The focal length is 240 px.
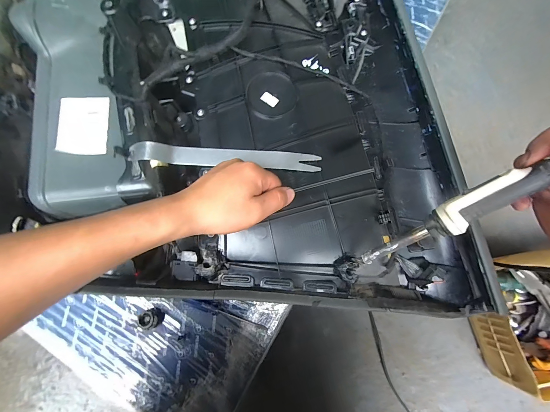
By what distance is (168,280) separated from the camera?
0.296 meters

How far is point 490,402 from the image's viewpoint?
0.447 m

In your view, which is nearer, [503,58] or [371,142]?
[371,142]

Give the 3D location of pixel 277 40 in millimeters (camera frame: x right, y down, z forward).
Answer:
(4, -237, 348)

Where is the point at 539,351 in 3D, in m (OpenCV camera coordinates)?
(0.458, 0.252, 0.422)

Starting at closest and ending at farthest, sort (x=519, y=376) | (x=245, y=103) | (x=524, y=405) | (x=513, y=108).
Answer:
(x=245, y=103) → (x=519, y=376) → (x=524, y=405) → (x=513, y=108)

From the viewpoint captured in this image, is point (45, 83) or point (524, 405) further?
point (524, 405)

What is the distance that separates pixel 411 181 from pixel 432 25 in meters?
0.320

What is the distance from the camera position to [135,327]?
33.6 cm

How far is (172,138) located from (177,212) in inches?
7.58

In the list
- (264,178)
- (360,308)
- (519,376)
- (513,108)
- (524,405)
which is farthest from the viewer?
(513,108)

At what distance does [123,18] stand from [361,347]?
0.663 m

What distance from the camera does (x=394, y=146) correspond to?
0.345m

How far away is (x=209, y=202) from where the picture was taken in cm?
21.9

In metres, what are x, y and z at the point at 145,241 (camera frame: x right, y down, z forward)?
(-0.103, 0.028, 0.195)

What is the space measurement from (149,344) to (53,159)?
0.270 m

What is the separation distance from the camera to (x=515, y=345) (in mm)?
388

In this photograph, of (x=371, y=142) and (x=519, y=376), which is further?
(x=519, y=376)

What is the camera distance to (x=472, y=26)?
63.3cm

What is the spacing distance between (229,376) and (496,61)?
898mm

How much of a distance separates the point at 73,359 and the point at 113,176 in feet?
0.840

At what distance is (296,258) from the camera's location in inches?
12.04

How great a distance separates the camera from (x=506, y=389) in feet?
1.474
